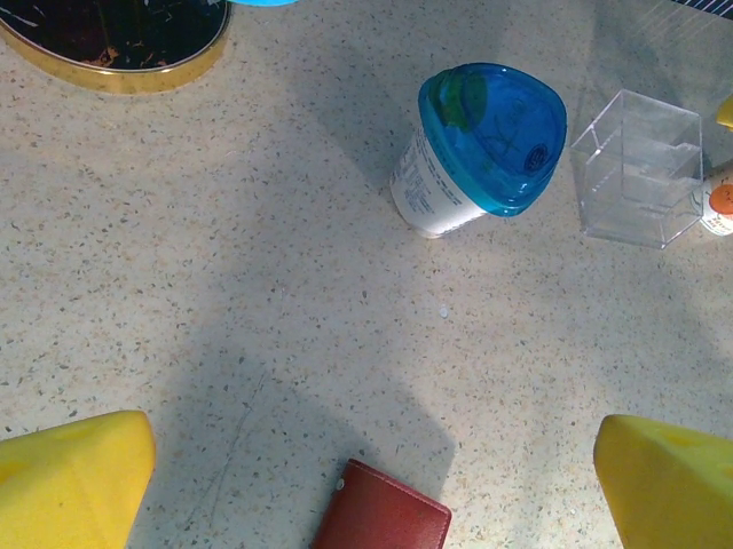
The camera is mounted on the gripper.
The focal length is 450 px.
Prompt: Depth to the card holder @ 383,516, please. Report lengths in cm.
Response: Somewhere near 26.0 cm.

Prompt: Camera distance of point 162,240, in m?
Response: I'd say 0.280 m.

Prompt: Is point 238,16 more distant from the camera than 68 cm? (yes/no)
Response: no

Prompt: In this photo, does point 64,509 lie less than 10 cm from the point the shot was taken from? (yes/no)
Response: yes

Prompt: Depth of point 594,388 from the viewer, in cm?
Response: Around 36.6 cm.

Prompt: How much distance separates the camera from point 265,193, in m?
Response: I'd say 0.313 m.

